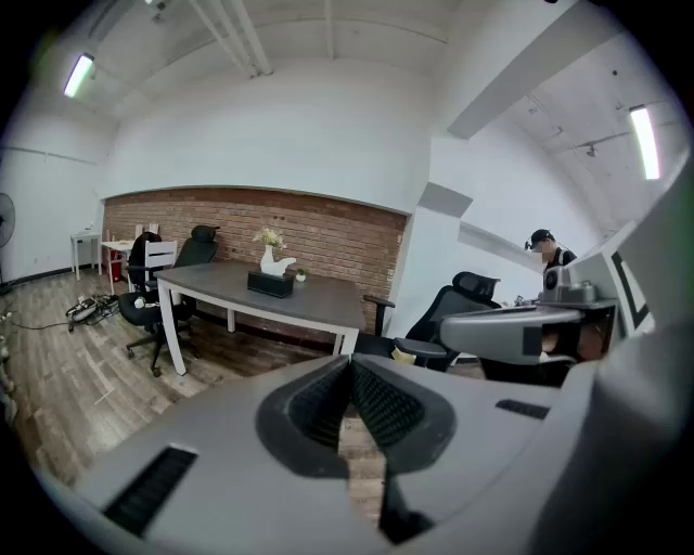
**Pixel (422, 186) closer than 770mm to the lens? (Y/N)**
N

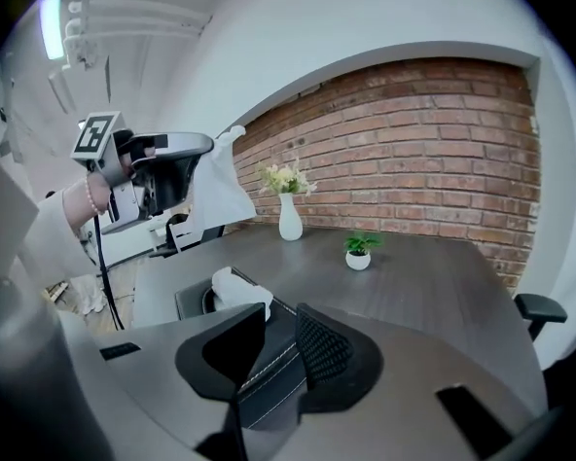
**Pixel (325, 243) closer than 1000mm to the lens? (Y/N)**
Y

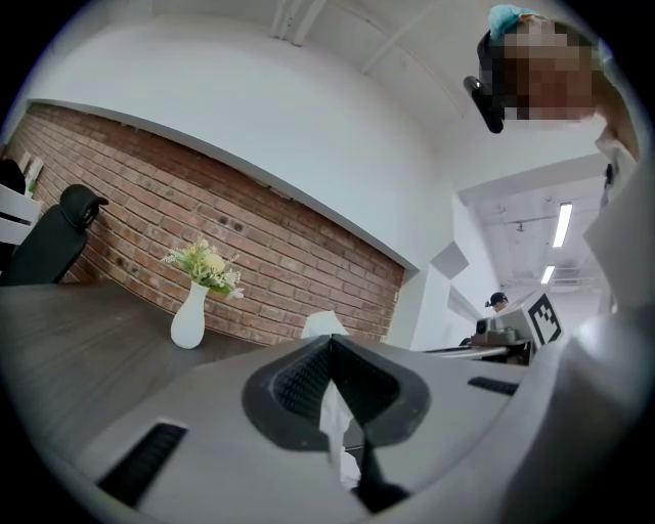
**Pixel (331, 295) closer than 1500mm to the lens? (Y/N)**
Y

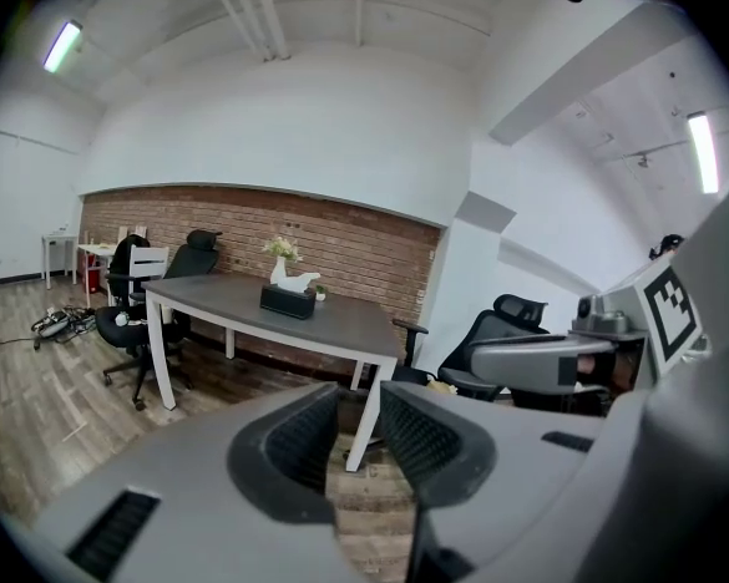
**Pixel (467, 386) closer than 300mm to the lens? (Y/N)**
N

